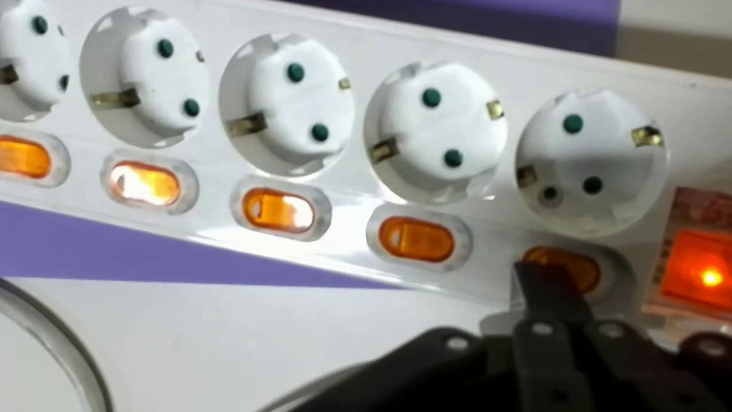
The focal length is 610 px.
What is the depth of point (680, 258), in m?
0.168
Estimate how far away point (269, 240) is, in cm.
18.3
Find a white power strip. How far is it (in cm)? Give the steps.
Location: (357, 113)
Edges: (359, 275), (402, 24)
Size in the image = √((402 − 359)² + (275 − 24)²) = 255 px
True size ≈ 7.2 cm
Distance = focal length × true size / size in the image = 610 × 7.2 / 255 = 17.2 cm
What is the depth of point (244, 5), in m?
0.163
